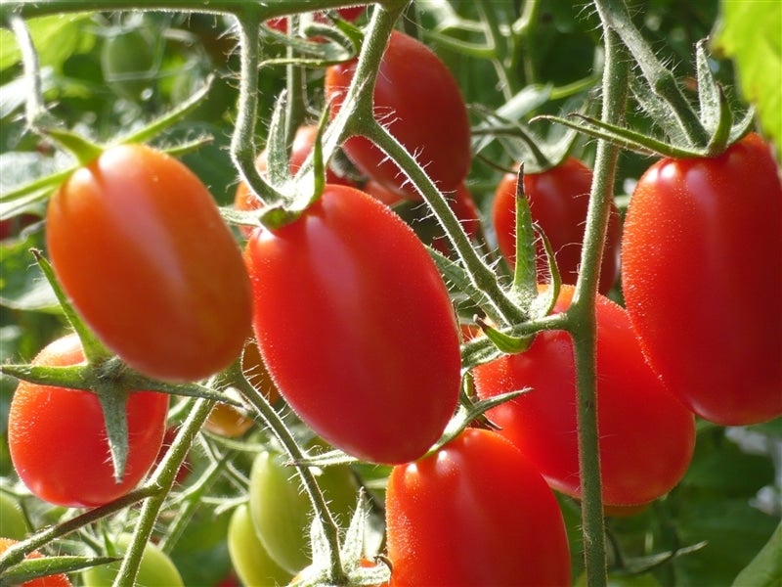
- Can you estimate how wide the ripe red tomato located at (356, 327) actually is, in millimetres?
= 27
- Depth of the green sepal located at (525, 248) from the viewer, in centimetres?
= 28
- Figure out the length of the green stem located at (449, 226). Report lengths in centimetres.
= 4
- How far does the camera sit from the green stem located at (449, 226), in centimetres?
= 28
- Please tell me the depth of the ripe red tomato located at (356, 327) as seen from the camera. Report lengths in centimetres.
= 25
